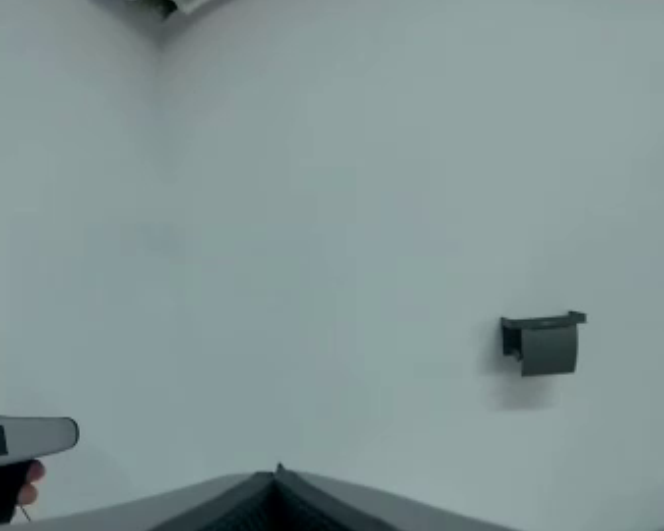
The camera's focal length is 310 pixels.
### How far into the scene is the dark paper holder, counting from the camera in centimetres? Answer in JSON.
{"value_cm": 62.5}

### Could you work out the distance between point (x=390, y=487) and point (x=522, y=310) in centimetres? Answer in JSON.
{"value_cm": 60.2}

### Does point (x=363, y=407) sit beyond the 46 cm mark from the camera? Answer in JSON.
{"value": true}

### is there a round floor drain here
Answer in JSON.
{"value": false}

